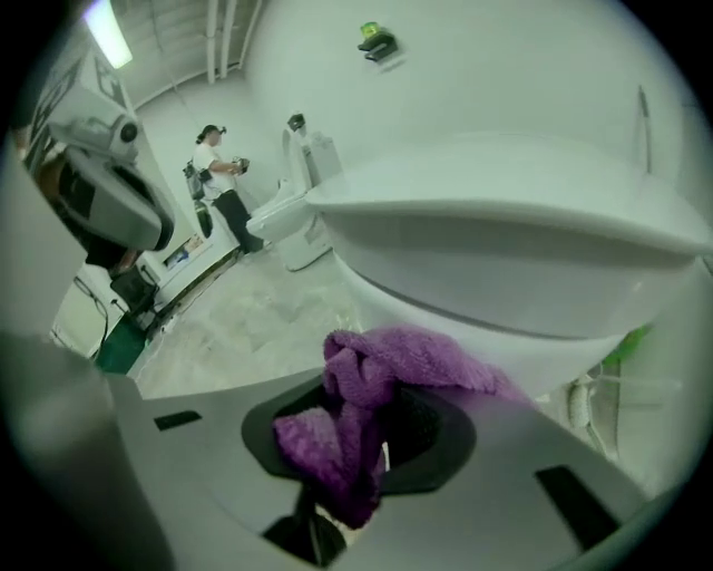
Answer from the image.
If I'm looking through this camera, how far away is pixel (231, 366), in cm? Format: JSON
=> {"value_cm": 67.0}
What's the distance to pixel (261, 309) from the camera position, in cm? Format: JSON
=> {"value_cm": 95.0}
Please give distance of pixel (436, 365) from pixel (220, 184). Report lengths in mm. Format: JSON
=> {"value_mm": 2271}
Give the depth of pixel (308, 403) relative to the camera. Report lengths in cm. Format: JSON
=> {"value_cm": 7.0}
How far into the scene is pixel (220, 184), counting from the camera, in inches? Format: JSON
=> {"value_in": 52.1}
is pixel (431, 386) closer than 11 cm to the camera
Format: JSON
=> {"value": true}
